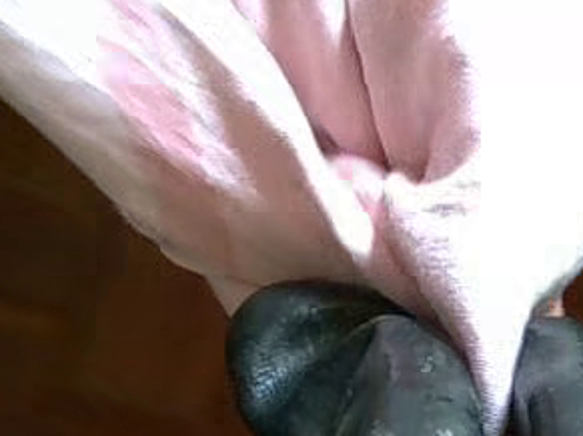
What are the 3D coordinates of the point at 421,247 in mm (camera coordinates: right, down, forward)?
(13, 3, 82)

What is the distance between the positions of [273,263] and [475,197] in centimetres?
3.2

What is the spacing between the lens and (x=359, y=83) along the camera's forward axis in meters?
0.110

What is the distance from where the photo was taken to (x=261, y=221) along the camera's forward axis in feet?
0.344

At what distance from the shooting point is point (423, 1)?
0.332ft

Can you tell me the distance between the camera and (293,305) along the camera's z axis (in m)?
0.093

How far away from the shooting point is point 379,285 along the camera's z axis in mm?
91

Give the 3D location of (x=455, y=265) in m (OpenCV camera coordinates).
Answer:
(0.016, 0.005, 0.079)

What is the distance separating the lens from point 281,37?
0.114 meters

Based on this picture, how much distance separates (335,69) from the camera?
111mm

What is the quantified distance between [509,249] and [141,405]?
795mm

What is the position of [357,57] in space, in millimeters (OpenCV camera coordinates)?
(9, -22, 110)

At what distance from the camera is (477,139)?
88 millimetres

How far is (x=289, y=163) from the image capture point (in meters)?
0.101

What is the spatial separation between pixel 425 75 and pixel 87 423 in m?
0.793
